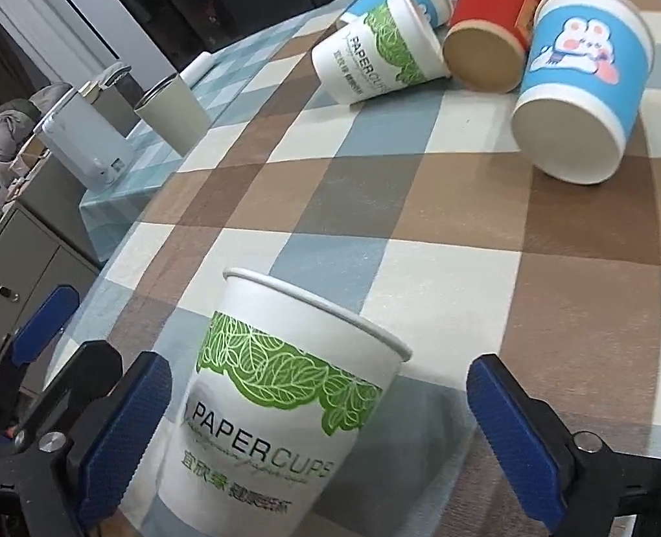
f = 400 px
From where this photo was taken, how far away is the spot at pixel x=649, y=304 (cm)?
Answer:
11.6 cm
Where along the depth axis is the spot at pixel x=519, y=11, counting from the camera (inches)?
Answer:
7.2 in
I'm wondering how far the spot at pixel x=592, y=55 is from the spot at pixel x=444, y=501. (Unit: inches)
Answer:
7.2 in
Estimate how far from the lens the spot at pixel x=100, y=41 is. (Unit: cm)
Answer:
235.5 cm
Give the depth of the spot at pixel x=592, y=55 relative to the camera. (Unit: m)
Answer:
0.122 m
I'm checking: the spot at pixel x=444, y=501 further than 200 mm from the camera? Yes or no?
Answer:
No
